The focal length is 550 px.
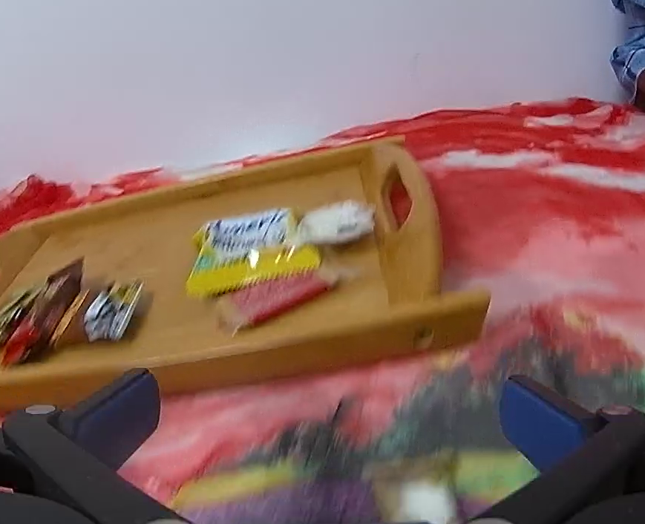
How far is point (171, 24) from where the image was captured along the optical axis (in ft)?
1.972

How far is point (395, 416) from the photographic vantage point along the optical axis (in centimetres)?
22.3

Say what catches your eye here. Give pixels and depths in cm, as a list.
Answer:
- small white snack (424,500): 17.3 cm
- tray (264,355): 24.6 cm

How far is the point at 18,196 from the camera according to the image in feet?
2.222

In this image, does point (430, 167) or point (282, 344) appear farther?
point (430, 167)

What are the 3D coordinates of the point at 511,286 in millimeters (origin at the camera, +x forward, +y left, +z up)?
(281, -100, -13)

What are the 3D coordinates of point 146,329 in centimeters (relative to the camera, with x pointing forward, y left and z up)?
(30.6, 10.1, -3.9)

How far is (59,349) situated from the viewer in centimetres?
30.1

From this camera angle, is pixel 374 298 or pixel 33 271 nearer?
pixel 374 298

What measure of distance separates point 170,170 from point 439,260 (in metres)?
0.485

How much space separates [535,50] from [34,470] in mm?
669

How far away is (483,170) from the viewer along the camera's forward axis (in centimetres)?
42.6

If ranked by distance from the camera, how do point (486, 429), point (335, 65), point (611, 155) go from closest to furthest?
point (486, 429)
point (611, 155)
point (335, 65)

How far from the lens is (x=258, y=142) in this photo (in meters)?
0.671

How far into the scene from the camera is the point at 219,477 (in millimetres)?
213

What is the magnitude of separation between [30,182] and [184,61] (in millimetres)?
281

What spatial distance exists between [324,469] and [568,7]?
60.3 cm

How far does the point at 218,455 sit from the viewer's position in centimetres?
22.3
